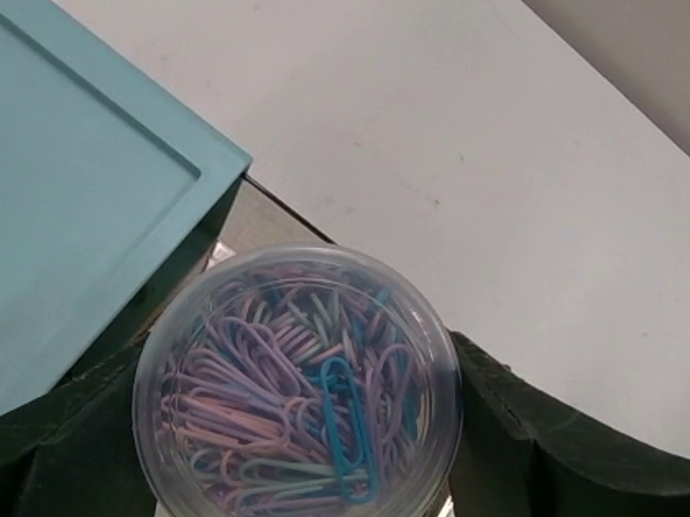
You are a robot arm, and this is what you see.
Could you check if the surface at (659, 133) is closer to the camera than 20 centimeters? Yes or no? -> No.
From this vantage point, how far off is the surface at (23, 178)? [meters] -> It's about 0.171 meters away.
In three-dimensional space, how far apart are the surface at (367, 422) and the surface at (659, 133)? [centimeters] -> Somewhere around 42.7 centimeters.
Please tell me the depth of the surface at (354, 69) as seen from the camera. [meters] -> 0.399 meters or so.
